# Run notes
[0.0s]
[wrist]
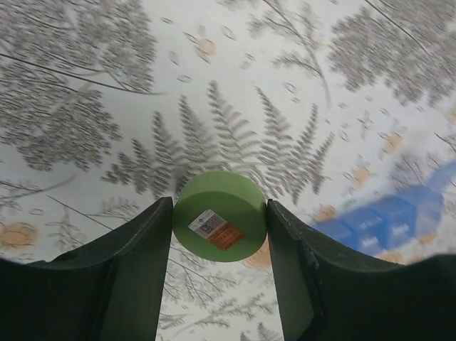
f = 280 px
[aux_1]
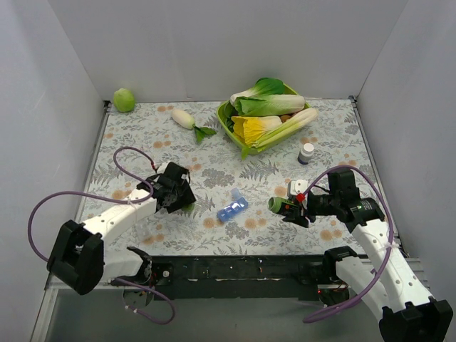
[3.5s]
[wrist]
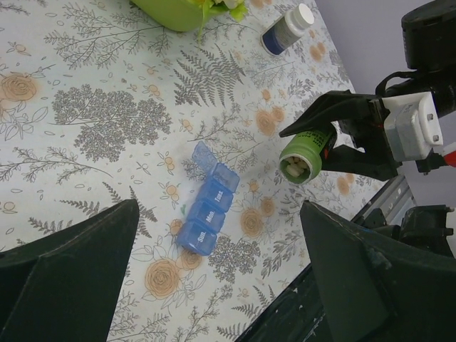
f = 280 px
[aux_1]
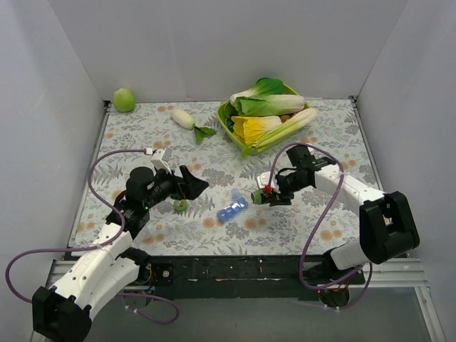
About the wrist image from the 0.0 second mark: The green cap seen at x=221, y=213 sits 135 millimetres from the camera.
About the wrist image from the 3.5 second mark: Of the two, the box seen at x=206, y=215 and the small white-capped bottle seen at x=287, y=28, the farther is the small white-capped bottle.
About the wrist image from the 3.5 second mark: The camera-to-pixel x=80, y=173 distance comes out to 280 millimetres.
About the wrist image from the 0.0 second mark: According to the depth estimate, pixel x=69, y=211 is 173 millimetres from the camera.
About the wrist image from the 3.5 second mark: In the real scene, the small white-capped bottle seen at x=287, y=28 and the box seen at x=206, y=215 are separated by 352 millimetres, point to point.
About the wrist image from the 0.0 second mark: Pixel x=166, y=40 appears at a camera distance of 148 millimetres.
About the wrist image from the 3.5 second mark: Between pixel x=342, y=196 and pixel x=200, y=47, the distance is 380 millimetres.
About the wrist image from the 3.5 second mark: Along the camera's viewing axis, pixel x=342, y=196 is 545 millimetres out.
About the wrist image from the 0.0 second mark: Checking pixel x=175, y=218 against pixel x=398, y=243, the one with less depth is pixel x=175, y=218.
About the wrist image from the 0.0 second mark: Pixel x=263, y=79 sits 170 millimetres from the camera.
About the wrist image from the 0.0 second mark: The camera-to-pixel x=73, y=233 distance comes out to 179 millimetres.
